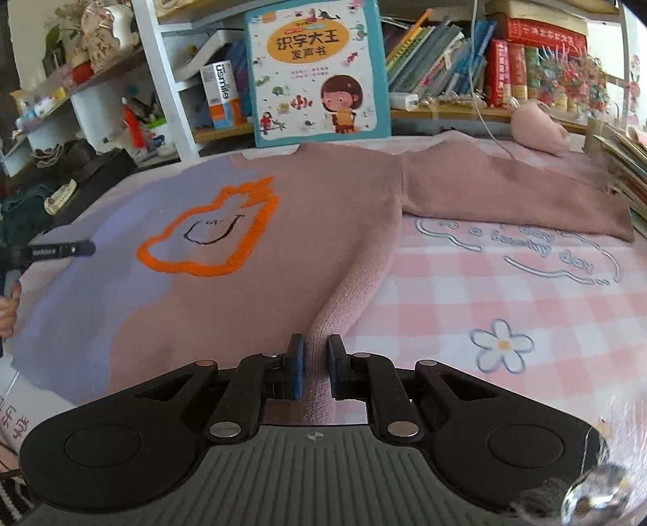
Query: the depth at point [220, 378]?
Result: about 3.2 inches
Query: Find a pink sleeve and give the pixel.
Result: [506, 198]
